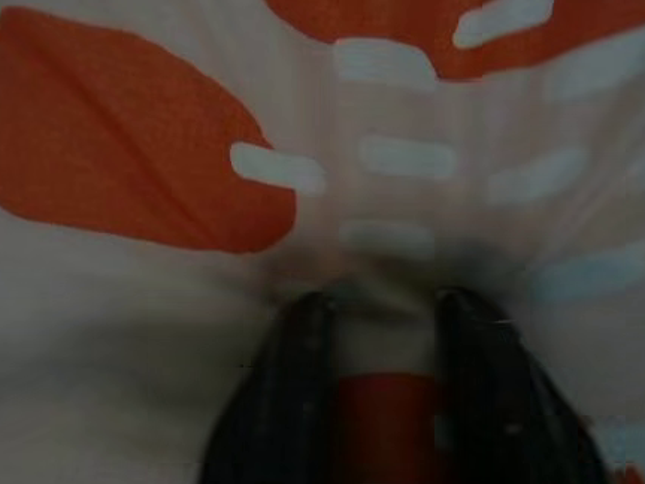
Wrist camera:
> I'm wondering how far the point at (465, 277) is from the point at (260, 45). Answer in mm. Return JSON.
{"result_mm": 52}
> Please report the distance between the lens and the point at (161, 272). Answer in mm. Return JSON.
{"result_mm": 106}
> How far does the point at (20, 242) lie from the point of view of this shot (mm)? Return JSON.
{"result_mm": 114}
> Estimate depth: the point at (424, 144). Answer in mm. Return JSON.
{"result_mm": 102}
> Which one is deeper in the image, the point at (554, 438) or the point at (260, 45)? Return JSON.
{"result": "point at (260, 45)"}
